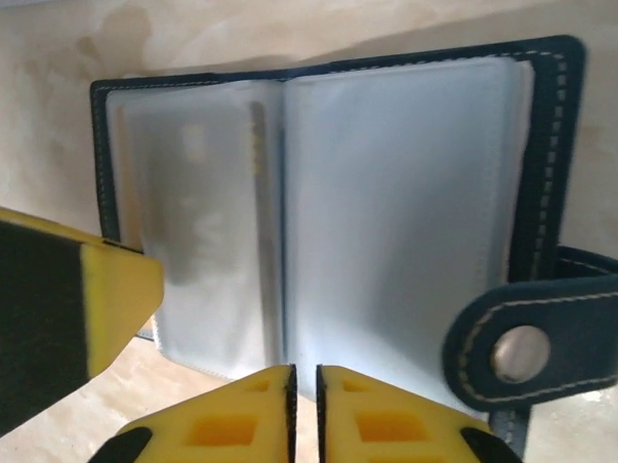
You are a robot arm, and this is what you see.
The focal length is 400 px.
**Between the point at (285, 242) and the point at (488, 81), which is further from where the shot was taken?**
The point at (285, 242)

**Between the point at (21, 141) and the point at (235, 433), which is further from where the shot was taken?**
The point at (21, 141)

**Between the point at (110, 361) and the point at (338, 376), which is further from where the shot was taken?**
The point at (110, 361)

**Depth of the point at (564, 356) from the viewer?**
2.8 inches

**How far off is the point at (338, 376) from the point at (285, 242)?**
1.9 inches

